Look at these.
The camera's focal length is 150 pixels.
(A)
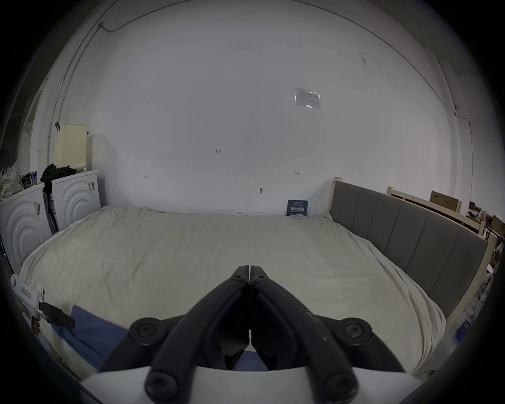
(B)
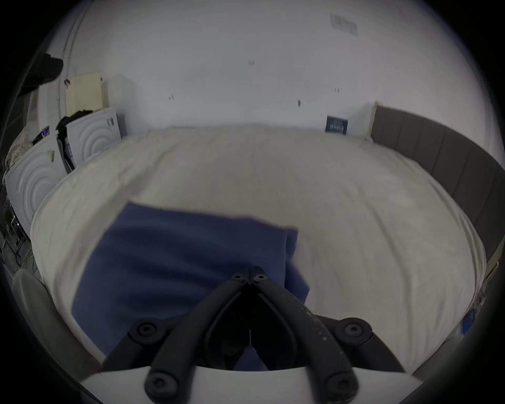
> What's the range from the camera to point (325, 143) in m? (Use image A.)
1.075m
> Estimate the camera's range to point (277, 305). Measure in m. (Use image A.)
0.061m
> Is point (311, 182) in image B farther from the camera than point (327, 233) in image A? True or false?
false
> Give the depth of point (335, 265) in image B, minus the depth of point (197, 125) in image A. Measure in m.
-0.839m
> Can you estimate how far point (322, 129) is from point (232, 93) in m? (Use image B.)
0.708m
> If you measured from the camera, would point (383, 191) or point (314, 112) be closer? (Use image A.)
point (314, 112)
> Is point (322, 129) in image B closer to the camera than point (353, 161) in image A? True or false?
true
